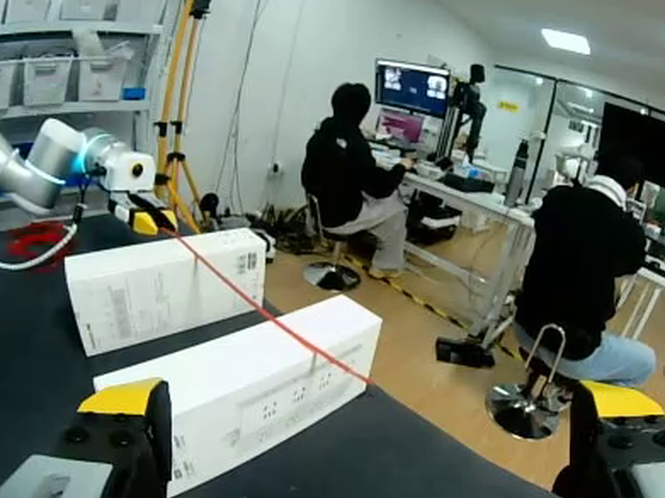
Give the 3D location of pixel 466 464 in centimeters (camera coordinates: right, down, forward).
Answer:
(13.6, 23.5, 31.5)

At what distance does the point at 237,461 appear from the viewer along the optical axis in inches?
11.16

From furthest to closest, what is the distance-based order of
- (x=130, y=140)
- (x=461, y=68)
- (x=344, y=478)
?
(x=461, y=68) > (x=130, y=140) > (x=344, y=478)

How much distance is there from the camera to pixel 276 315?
52.9 cm

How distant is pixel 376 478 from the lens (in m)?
0.298

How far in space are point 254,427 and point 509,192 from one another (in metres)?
1.736

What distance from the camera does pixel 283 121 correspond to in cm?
292.1

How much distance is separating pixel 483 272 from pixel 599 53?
11.049 ft

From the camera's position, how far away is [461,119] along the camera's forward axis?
114.04 inches

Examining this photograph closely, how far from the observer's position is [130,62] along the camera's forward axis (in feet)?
5.752

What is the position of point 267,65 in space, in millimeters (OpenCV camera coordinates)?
(-551, -1457, 2580)

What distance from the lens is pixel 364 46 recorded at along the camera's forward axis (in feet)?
10.388

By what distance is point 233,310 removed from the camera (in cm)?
50.7

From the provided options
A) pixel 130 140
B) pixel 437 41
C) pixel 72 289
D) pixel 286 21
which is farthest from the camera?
pixel 437 41

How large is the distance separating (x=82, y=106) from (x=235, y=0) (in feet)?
4.776

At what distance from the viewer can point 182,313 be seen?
0.445 m

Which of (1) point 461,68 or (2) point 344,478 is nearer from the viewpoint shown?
(2) point 344,478

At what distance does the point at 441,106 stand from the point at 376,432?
89.17 inches

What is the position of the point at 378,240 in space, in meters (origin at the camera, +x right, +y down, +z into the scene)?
(0.290, -0.054, 2.258)

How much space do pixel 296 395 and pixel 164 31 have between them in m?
1.965

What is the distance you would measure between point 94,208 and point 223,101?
4.020 ft

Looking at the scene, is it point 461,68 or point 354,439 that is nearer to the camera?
point 354,439

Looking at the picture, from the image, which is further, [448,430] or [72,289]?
[448,430]
